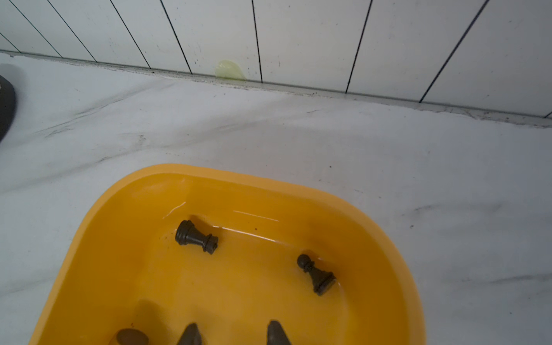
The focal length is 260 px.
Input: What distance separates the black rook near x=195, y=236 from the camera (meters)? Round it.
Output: 0.17
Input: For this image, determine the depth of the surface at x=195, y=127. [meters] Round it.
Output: 0.23
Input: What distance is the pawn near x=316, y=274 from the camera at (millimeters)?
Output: 167
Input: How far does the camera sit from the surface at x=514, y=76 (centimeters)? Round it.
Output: 20
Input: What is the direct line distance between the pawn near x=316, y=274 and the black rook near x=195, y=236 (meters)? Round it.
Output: 0.08
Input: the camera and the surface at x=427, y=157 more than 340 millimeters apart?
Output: Nope
